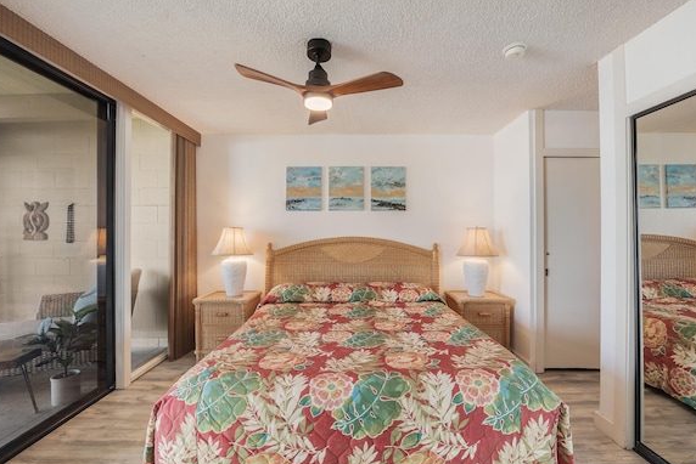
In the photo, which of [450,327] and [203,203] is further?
[203,203]

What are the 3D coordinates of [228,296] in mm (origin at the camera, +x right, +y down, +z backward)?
(-1198, 652, -3216)

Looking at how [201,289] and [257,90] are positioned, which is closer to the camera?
[257,90]

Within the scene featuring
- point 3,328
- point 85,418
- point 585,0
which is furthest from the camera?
point 85,418

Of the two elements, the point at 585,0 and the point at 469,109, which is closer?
the point at 585,0

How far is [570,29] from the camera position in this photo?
1.76 meters

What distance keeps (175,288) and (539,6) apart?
3596 millimetres

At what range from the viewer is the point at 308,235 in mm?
3609

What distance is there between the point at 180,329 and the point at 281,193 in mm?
1770

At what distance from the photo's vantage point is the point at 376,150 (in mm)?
3616

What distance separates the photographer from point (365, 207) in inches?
142

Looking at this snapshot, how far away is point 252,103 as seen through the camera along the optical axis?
2.79 meters

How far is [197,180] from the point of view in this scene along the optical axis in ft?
12.0

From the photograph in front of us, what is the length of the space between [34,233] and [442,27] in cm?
274

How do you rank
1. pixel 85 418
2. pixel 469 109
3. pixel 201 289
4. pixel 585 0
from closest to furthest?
1. pixel 585 0
2. pixel 85 418
3. pixel 469 109
4. pixel 201 289

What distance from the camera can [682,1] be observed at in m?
1.55

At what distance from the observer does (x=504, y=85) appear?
2.42 meters

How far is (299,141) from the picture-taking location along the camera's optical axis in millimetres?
3626

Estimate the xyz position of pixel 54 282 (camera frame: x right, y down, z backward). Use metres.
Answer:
(-1.96, 0.34, -2.16)

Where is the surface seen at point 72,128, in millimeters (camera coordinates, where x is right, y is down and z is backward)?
(-1968, -744, -2314)

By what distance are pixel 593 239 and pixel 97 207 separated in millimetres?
4206

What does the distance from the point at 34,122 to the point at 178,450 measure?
2.16 m

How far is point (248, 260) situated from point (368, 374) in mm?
2484
